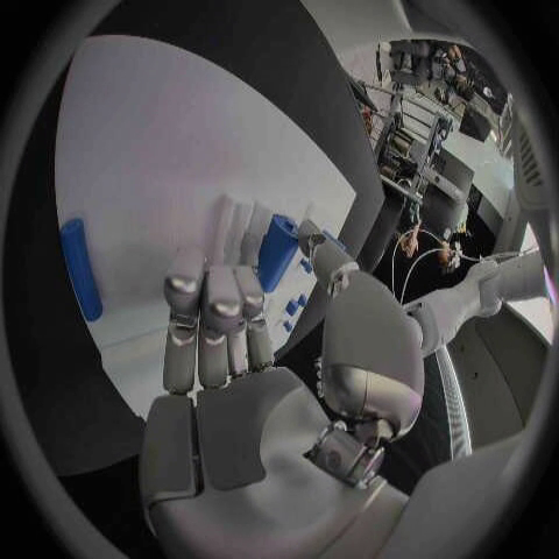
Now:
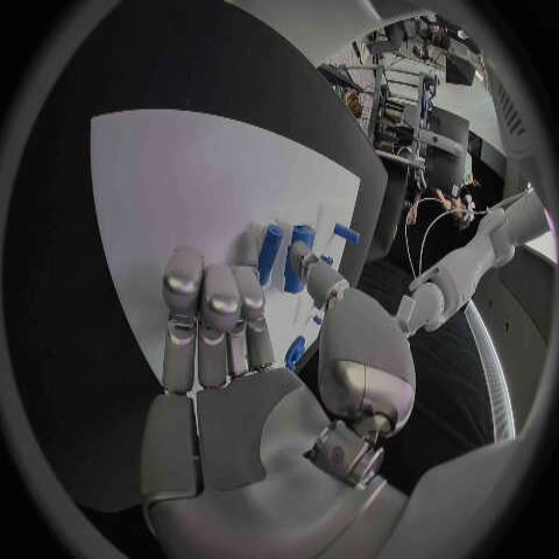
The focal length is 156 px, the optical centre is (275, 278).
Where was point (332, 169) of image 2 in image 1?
[330, 171]
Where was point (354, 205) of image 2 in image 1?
[346, 218]
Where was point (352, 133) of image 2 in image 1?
[359, 142]
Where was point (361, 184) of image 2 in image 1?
[357, 199]
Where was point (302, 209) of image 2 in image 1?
[289, 203]
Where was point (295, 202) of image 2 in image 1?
[282, 193]
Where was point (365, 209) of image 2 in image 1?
[356, 225]
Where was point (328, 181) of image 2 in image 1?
[324, 182]
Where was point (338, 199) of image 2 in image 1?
[330, 206]
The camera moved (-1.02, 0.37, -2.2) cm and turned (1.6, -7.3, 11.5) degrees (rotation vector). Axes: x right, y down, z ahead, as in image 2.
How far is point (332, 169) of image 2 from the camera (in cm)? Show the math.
Match in image 1: (330, 171)
Lens distortion: too large to triangulate
Estimated depth ≈ 20.2 cm
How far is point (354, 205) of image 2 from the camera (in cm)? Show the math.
Match in image 1: (346, 218)
Lens distortion: too large to triangulate
Estimated depth ≈ 31.4 cm
